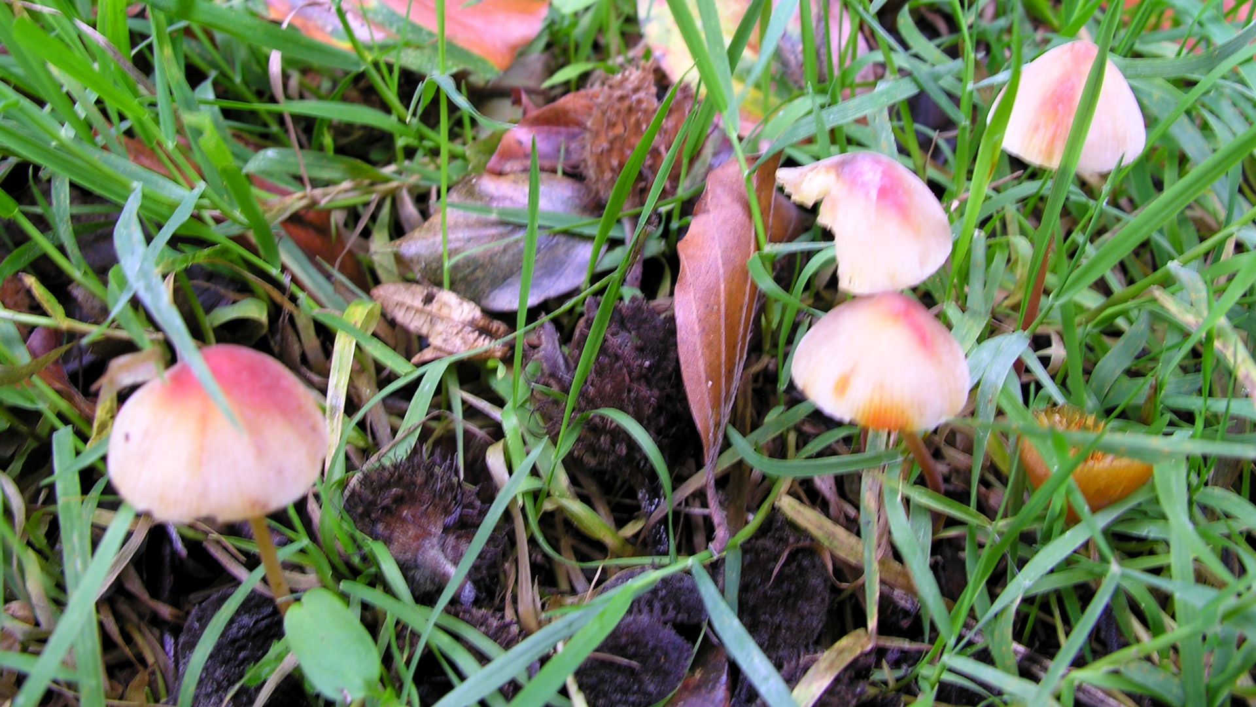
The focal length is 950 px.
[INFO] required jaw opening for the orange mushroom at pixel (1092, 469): 0.8 in.
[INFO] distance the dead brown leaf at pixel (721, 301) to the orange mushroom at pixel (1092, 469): 2.7 in.
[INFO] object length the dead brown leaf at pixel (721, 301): 2.8 in.
